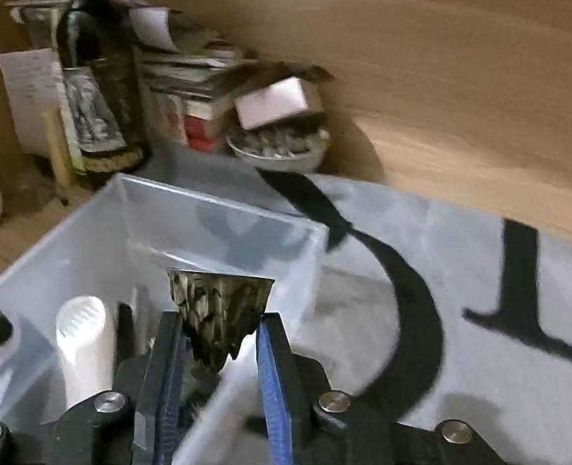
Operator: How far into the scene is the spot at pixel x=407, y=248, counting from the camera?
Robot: 34.8 cm
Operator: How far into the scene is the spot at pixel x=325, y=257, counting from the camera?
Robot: 33.7 cm
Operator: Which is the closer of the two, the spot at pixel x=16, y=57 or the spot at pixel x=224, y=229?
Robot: The spot at pixel x=224, y=229
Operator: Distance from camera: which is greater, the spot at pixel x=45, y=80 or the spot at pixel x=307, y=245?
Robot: The spot at pixel x=45, y=80
